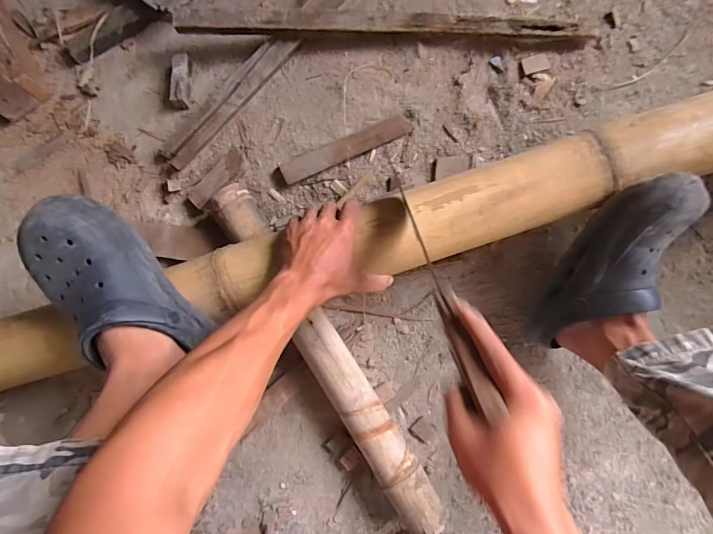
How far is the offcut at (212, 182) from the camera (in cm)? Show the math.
Opposite edges: (191, 203), (242, 154)
True size ≈ 10.9 cm
Apparent size = √((242 − 191)² + (203 − 154)²) = 71 px
Focal length ≈ 420 px
Depth = focal length × true size ÷ apparent size = 420 × 10.9 ÷ 71 = 64.5 cm
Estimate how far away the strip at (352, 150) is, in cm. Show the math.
Opposite edges: (281, 176), (408, 120)
True size ≈ 21.5 cm
Apparent size = √((408 − 281)² + (176 − 120)²) = 139 px
Depth = focal length × true size ÷ apparent size = 420 × 21.5 ÷ 139 = 65.0 cm
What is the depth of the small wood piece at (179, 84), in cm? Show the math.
Opposite edges: (179, 53), (179, 109)
True size ≈ 9.0 cm
Apparent size = 109 − 53 = 56 px
Depth = focal length × true size ÷ apparent size = 420 × 9.0 ÷ 56 = 67.5 cm
